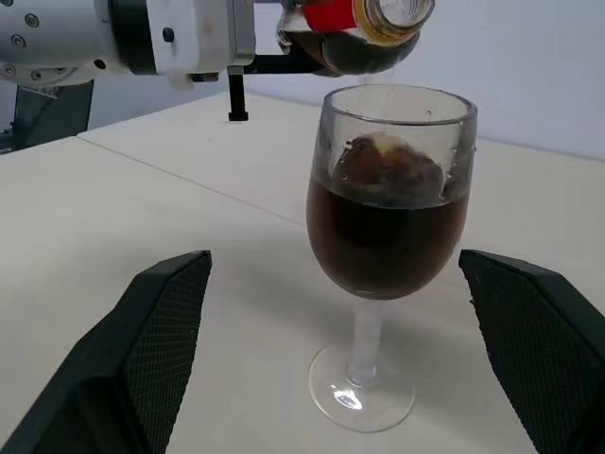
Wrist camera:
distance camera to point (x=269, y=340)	0.27 m
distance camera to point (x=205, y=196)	0.45 m
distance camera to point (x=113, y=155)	0.56 m
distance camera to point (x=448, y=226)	0.16 m
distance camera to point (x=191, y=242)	0.37 m
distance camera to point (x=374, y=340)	0.23 m
